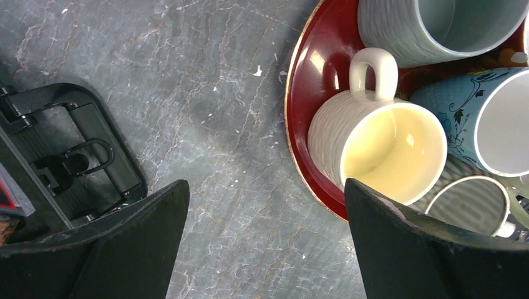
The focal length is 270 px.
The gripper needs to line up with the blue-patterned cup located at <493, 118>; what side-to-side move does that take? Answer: The side-to-side move that centers the gripper on the blue-patterned cup located at <493, 118> is 18.6 centimeters to the right.
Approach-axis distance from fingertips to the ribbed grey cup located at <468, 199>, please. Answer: The fingertips would come level with the ribbed grey cup located at <468, 199> after a forward move of 4.3 centimeters.
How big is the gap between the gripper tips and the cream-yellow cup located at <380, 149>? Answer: The cream-yellow cup located at <380, 149> lies roughly 16.4 centimeters from the fingertips.
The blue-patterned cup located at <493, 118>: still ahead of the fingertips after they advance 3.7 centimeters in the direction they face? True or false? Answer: true
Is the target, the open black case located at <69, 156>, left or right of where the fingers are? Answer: Compared with the jaws, the open black case located at <69, 156> is off to the left.
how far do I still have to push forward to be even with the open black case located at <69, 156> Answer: Along the gripper's pointing direction, the open black case located at <69, 156> lies ahead of the fingertips by 7.6 centimeters.
